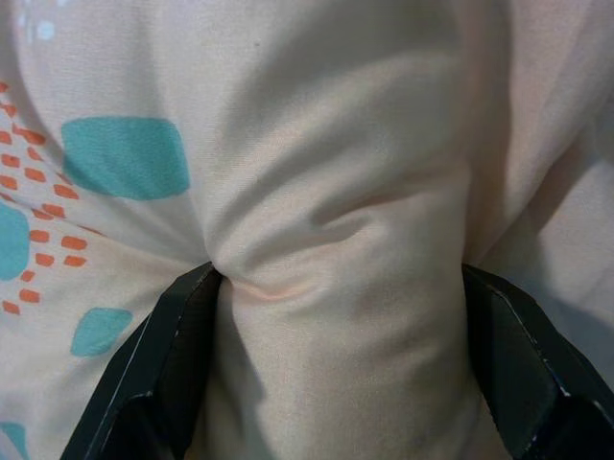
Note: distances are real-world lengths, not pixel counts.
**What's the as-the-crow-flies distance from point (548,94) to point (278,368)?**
86 mm

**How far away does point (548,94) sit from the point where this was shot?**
89 mm

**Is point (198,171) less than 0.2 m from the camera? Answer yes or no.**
yes

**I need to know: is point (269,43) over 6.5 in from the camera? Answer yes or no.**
no

